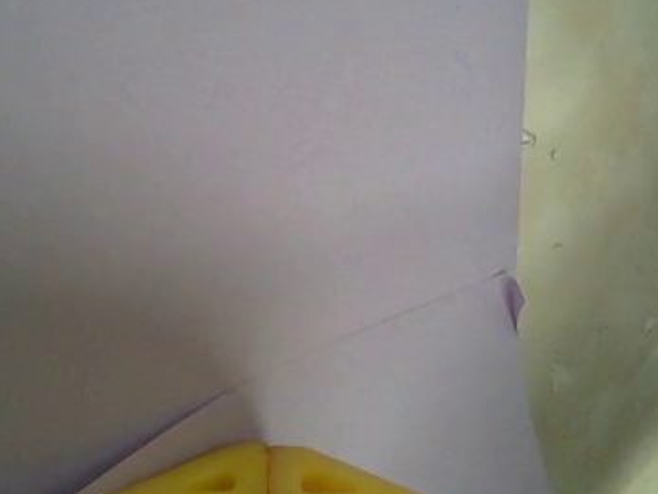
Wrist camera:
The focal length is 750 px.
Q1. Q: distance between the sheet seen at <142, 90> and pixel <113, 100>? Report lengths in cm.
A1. The real-world distance between the sheet seen at <142, 90> and pixel <113, 100> is approximately 0.3 centimetres.

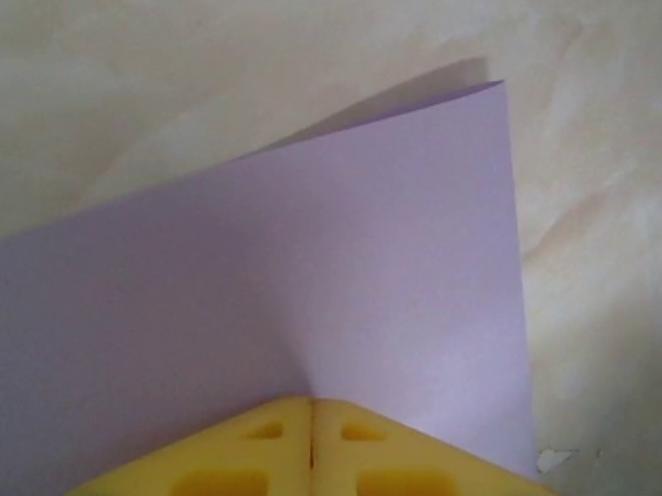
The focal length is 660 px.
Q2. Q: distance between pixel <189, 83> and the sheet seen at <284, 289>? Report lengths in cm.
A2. The real-world distance between pixel <189, 83> and the sheet seen at <284, 289> is approximately 3.0 centimetres.

